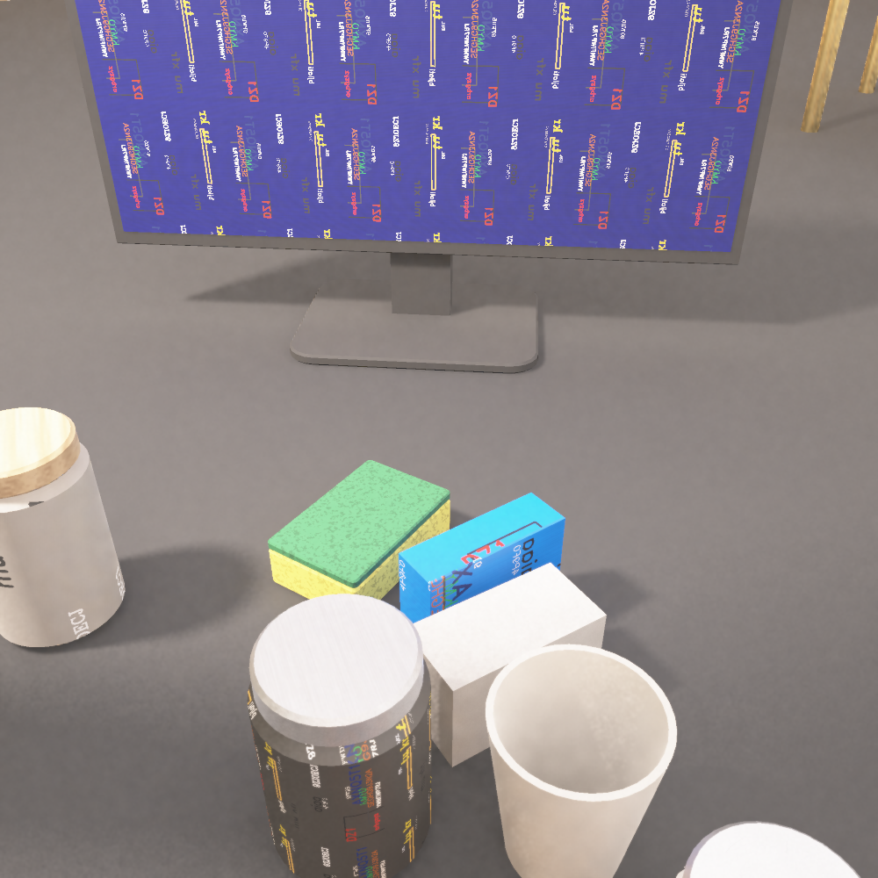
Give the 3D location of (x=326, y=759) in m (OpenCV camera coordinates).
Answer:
(-0.040, 0.115, 0.304)

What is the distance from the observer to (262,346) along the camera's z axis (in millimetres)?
767

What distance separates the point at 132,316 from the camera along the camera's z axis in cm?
81.9

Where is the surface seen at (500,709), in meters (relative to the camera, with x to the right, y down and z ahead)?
(0.025, 0.110, 0.345)

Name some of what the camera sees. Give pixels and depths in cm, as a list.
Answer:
- monitor (431, 146): 70.3 cm
- sponge (358, 533): 49.8 cm

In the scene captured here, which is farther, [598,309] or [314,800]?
[598,309]

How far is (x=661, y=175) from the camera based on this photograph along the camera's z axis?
0.699 metres

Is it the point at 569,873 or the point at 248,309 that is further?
the point at 248,309

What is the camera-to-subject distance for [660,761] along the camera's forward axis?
310 mm

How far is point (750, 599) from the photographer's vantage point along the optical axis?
49.9 cm

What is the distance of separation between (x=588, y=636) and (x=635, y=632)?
0.074 m

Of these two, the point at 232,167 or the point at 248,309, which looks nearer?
the point at 232,167

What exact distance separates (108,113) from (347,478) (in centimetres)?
40.8

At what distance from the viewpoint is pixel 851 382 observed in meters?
0.713

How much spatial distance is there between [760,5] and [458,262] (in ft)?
1.300

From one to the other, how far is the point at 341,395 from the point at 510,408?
0.456ft

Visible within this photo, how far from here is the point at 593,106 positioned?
67.5 cm

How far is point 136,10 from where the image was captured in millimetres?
666
